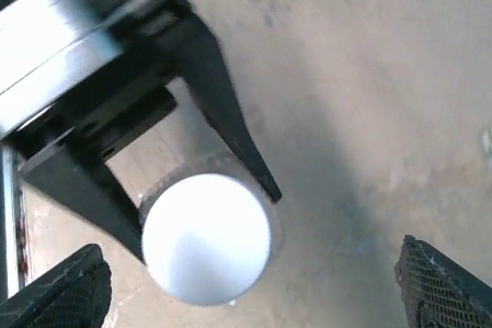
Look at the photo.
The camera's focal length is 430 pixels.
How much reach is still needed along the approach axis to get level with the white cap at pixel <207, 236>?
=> Estimated 28 mm.
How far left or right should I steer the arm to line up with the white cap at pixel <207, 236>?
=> Probably 14 mm left.
